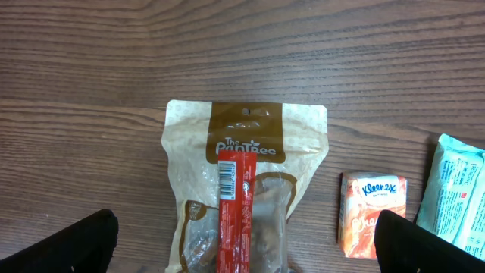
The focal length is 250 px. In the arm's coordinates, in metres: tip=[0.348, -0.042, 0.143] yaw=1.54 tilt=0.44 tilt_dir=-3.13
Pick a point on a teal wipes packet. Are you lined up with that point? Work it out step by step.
Teal wipes packet: at (452, 211)
Spot straight below the gripper: (245, 175)
Gap right in the image ~ 0.184 m
Gap up in the image ~ -0.033 m
Image right, in the arm's axes = (cos(yaw), sin(yaw)) = (cos(1.54), sin(1.54)) = (0.031, 1.000)
Image up, in the arm's axes = (-sin(yaw), cos(yaw)) = (-1.000, 0.031)
Move = gap right * image right + gap up * image up = 0.184 * (0.031, 1.000) + (-0.033) * (-1.000, 0.031) = (0.039, 0.183) m
Target = tip + move = (0.348, -0.042) + (0.039, 0.183) = (0.387, 0.141) m
Distance to move = sqrt(0.039**2 + 0.183**2) = 0.187 m
Lined up (within 0.02 m)? 0.187 >= 0.02, so no
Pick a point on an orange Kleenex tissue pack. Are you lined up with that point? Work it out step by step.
Orange Kleenex tissue pack: at (373, 192)
Spot straight below the gripper: (245, 175)
Gap right in the image ~ 0.114 m
Gap up in the image ~ -0.017 m
Image right, in the arm's axes = (cos(yaw), sin(yaw)) = (cos(1.54), sin(1.54)) = (0.031, 1.000)
Image up, in the arm's axes = (-sin(yaw), cos(yaw)) = (-1.000, 0.031)
Move = gap right * image right + gap up * image up = 0.114 * (0.031, 1.000) + (-0.017) * (-1.000, 0.031) = (0.021, 0.113) m
Target = tip + move = (0.348, -0.042) + (0.021, 0.113) = (0.369, 0.071) m
Distance to move = sqrt(0.021**2 + 0.113**2) = 0.115 m
Lined up (within 0.02 m)? 0.115 >= 0.02, so no
